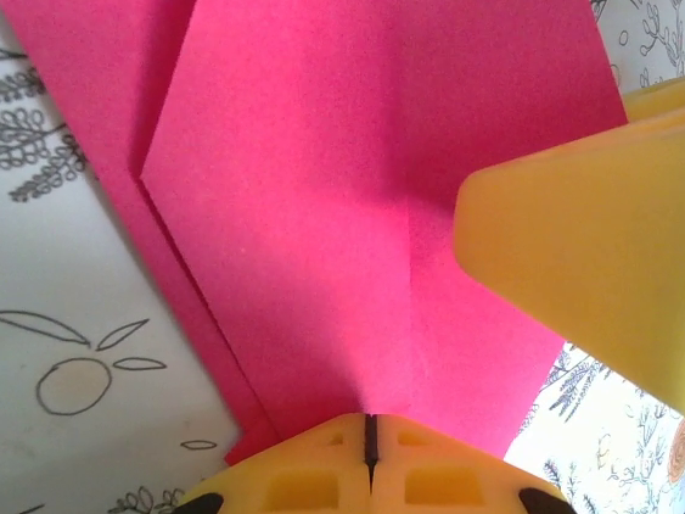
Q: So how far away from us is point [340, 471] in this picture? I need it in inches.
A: 2.7 inches
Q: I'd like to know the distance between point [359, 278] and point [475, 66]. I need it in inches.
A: 1.8 inches
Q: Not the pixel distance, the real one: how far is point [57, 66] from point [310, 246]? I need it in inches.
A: 1.6 inches
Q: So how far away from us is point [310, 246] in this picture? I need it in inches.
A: 3.1 inches
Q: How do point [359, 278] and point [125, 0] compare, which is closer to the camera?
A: Point [125, 0]
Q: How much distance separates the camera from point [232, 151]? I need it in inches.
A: 2.8 inches
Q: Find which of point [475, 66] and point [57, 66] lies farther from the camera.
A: Point [475, 66]
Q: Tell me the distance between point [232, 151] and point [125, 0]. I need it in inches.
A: 0.9 inches
